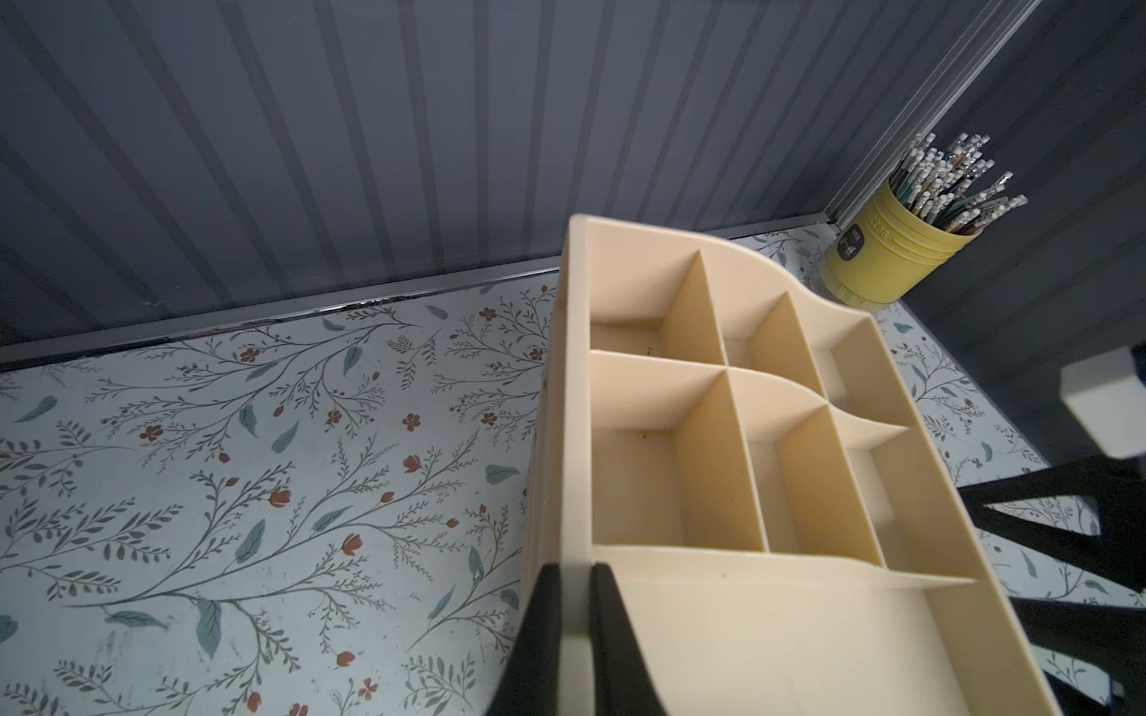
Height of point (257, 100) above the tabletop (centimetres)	18.2
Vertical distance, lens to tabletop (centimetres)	38.1
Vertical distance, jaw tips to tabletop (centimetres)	27.5
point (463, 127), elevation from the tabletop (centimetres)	15.5
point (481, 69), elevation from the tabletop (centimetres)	20.3
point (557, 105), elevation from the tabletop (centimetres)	17.3
